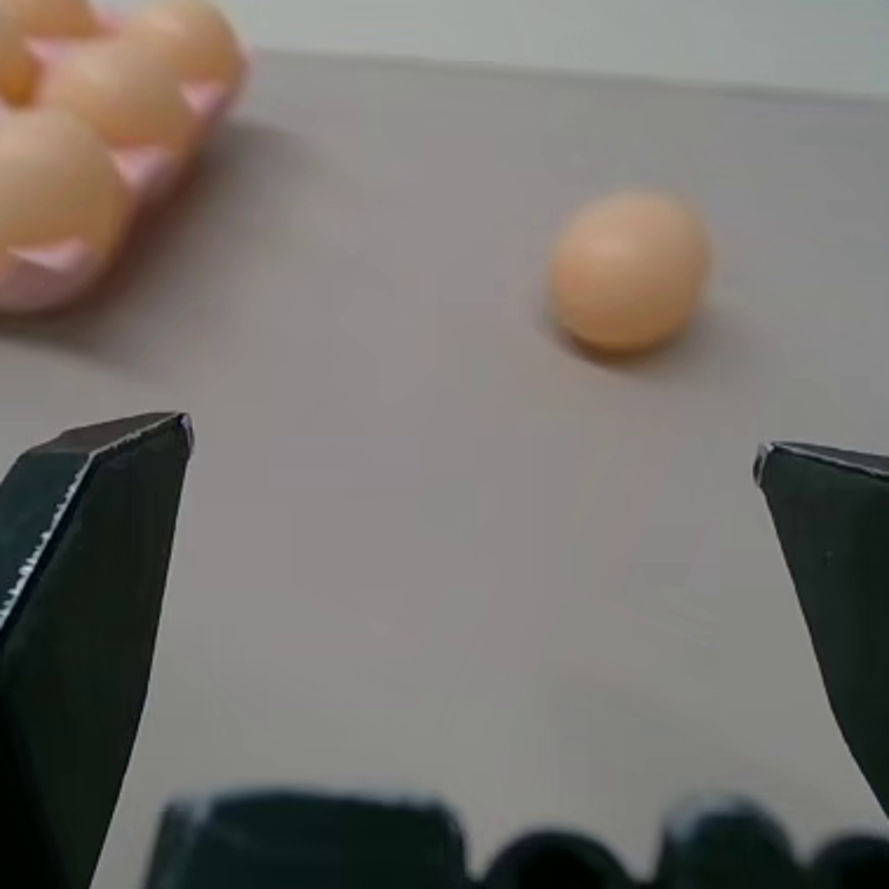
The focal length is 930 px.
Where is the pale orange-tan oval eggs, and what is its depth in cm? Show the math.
Location: (629, 270)
Edges: (547, 274), (707, 274)
Apparent size = 707 − 547 = 160 px
Real size ≈ 4.1 cm
Distance = focal length × real size ÷ apparent size = 930 × 4.1 ÷ 160 = 23.8 cm
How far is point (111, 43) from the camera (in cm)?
26.1
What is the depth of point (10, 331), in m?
0.231
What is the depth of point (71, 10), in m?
0.289
